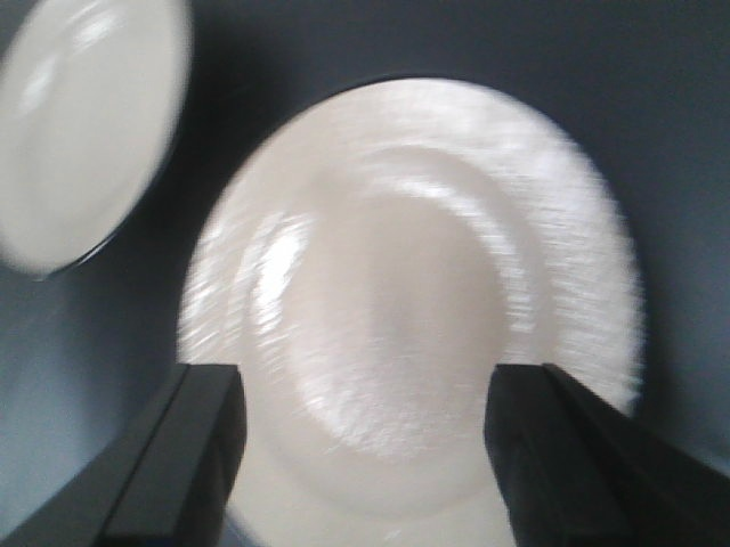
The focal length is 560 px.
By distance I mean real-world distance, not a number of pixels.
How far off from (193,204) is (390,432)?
20.6cm

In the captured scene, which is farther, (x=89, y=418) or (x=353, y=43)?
(x=89, y=418)

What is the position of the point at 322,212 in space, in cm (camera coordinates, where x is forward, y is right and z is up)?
(27.4, -2.1, 2.1)

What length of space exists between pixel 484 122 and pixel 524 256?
0.185ft

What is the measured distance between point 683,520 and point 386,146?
20.7 cm

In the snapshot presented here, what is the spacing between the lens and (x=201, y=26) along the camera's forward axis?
1.281ft

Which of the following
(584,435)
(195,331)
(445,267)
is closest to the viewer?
(584,435)

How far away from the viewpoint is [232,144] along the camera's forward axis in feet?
1.18

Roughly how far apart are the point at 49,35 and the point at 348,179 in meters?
0.27

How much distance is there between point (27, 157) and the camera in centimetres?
39.6

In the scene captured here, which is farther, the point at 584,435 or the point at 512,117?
the point at 512,117

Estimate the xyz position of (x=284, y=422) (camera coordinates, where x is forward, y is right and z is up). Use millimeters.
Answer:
(270, -38, -79)

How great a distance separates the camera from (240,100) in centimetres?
36.0

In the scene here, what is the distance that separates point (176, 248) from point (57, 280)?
12.8 cm

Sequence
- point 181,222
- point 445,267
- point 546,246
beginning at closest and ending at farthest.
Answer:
point 546,246 < point 445,267 < point 181,222

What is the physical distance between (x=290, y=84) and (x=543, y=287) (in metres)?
0.21

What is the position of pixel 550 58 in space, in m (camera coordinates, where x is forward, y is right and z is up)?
(0.262, 0.086, 0.091)

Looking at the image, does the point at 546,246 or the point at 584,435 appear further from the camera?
the point at 546,246

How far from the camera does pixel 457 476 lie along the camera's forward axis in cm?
22.1

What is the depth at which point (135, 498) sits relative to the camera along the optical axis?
73mm

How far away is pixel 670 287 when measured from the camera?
22.8cm

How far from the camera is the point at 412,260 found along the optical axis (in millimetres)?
253

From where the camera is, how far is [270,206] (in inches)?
11.17
